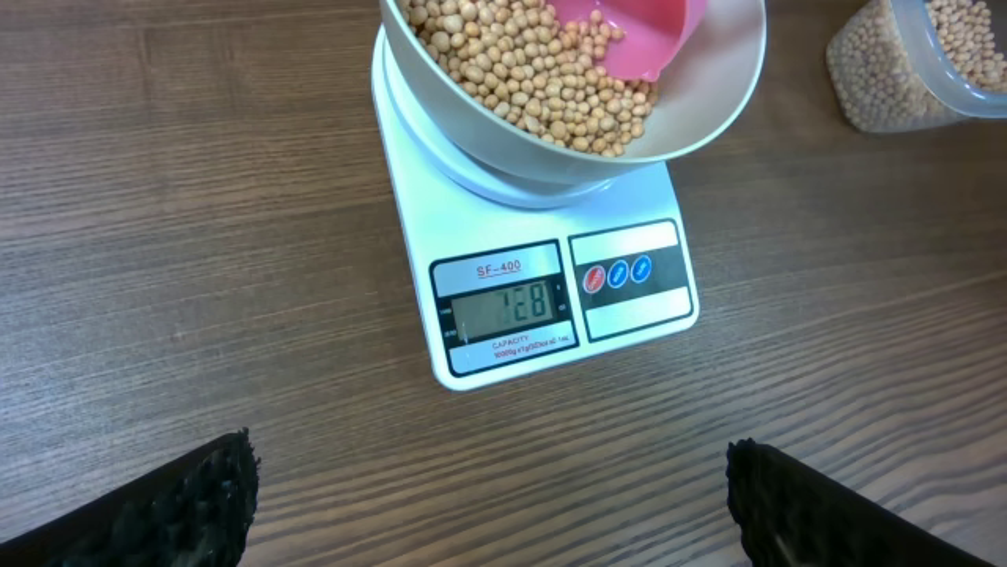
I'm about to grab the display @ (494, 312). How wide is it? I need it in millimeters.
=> 20 millimeters
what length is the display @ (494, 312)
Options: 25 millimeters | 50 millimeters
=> 50 millimeters
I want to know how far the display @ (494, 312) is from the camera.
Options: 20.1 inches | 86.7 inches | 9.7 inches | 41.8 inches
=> 9.7 inches
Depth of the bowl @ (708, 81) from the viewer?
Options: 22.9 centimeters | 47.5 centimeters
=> 22.9 centimeters
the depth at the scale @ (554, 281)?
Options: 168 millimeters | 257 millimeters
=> 257 millimeters
